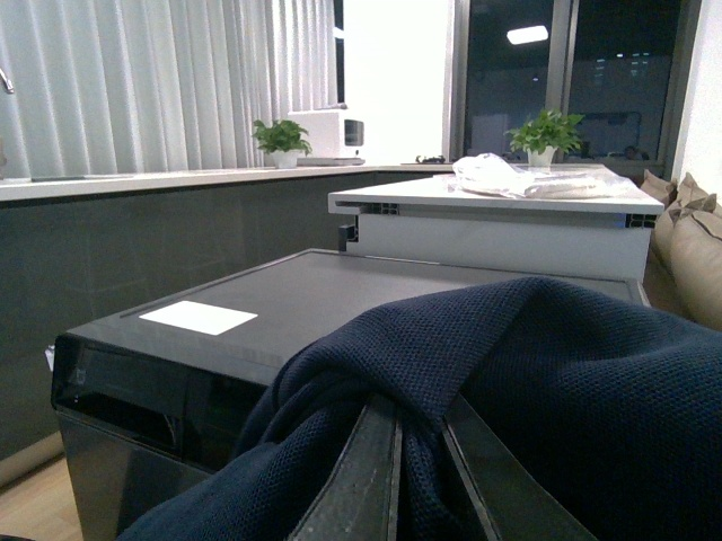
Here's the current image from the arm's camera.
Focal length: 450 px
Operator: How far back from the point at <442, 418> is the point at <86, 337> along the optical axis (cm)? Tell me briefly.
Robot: The point at <86, 337> sits 37.6 centimetres further back.
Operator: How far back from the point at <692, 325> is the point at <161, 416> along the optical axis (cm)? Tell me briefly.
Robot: The point at <161, 416> sits 32.9 centimetres further back.
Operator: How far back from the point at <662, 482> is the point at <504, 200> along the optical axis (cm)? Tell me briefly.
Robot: The point at <504, 200> sits 66.8 centimetres further back.
